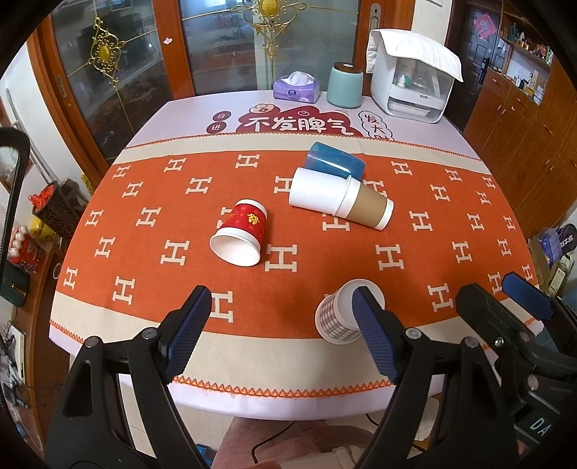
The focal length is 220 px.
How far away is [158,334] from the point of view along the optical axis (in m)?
0.074

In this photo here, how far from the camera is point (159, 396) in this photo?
4.6cm

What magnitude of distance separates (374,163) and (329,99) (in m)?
0.330

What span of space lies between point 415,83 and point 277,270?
0.718 m

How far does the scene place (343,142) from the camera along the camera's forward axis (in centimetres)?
51.0

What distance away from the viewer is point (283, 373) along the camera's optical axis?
24.5 cm

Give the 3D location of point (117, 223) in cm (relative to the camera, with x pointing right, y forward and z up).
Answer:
(-35.4, 37.6, 1.0)

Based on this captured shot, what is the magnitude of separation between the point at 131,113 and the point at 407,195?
1.242 m

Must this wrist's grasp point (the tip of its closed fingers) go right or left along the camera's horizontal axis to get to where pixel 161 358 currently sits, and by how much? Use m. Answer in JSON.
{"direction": "left", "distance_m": 0.047}

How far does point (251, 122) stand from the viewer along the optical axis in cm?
56.8

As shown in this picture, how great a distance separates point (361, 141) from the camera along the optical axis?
518 mm

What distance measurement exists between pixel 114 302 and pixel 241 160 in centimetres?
38.9

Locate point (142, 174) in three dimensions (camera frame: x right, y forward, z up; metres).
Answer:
(-0.347, 0.458, 0.131)

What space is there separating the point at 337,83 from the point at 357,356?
0.705m

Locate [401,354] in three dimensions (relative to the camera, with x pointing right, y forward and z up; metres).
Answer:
(0.046, 0.067, -0.049)

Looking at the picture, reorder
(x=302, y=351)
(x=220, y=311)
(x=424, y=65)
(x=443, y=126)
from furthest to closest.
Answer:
(x=443, y=126) → (x=424, y=65) → (x=220, y=311) → (x=302, y=351)

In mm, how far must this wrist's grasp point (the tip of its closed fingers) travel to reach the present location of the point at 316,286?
198

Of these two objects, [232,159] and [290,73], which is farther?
[290,73]

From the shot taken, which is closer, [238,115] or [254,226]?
[254,226]

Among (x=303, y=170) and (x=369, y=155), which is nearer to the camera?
(x=303, y=170)

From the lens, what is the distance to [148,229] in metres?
0.369

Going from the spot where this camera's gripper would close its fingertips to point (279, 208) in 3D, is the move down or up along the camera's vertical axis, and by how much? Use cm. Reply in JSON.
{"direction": "up", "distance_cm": 7.0}

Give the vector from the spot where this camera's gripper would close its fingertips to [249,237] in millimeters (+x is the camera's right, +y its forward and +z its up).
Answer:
(-44, 158, 22)

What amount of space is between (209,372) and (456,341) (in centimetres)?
38.7

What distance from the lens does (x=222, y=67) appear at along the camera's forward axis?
66.2cm

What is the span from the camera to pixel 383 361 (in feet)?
0.239

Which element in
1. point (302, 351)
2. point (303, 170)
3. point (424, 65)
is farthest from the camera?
point (424, 65)
